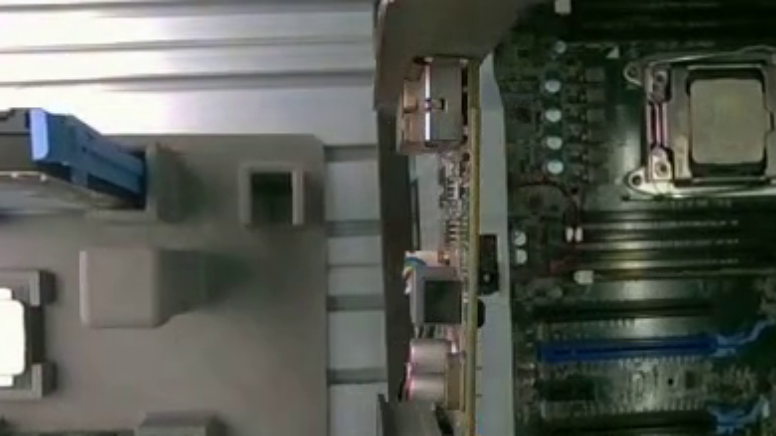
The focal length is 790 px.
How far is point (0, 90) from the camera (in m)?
0.411
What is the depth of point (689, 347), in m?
0.411
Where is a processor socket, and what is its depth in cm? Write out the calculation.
Position in the image: (721, 112)
Endpoints: (718, 53), (721, 196)
Size in pixels = sqrt((721 - 718)^2 + (196 - 53)^2) = 143 px
Actual size: about 7.5 cm
Depth = focal length * actual size / size in pixels = 790 * 7.5 / 143 = 41.4 cm
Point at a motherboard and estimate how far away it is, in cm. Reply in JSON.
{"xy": [739, 158], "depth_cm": 40.5}
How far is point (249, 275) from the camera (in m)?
0.416
